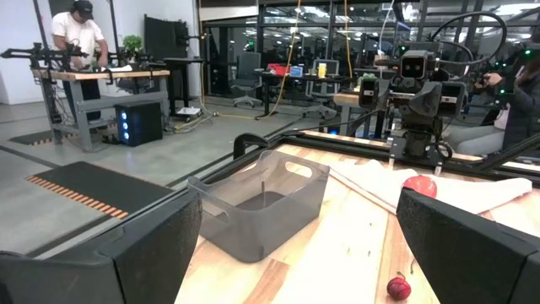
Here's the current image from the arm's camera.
Are the camera and the spot at column 239, row 192 separated by more than 30 centimeters?
A. No
B. Yes
Answer: B. Yes
The spot at column 176, row 280 vs the spot at column 268, row 97: is the first one farther from the camera?
A. Yes
B. No
Answer: B. No
how far between the spot at column 103, row 214 and the spot at column 171, row 39
A. 290 centimeters
B. 206 centimeters
Answer: A. 290 centimeters
From where this photo was taken, how far away is the spot at column 66, row 184?
A. 116 centimeters
B. 856 centimeters
C. 440 centimeters
D. 226 centimeters
Answer: D. 226 centimeters
